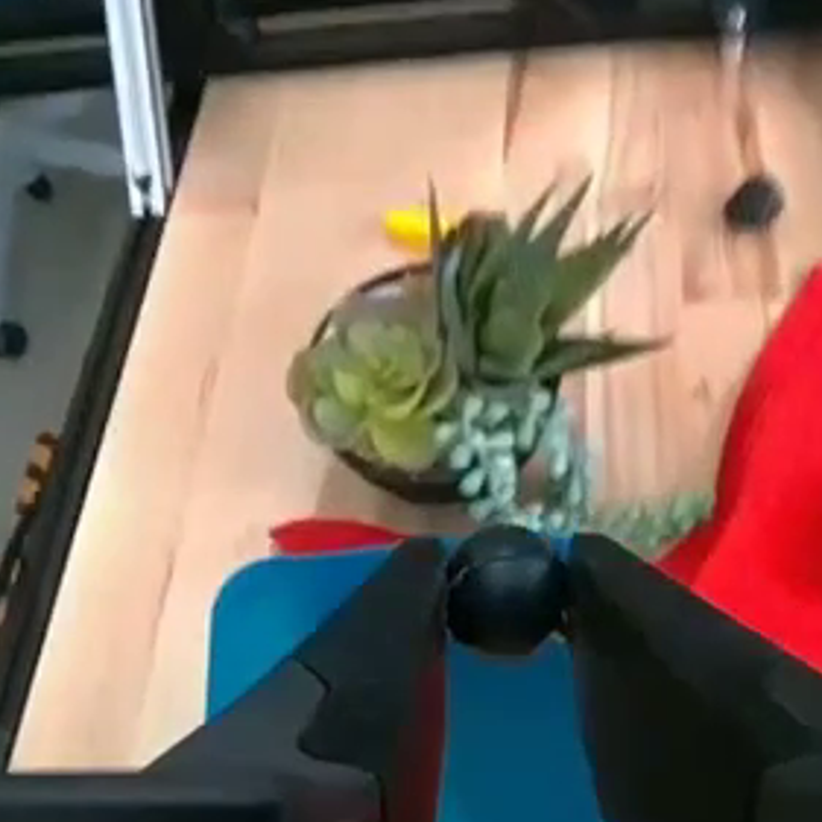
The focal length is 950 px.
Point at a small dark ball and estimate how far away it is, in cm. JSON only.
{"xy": [504, 566], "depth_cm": 9.9}
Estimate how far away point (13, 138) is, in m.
1.60
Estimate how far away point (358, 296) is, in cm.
37.8
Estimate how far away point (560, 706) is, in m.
0.35
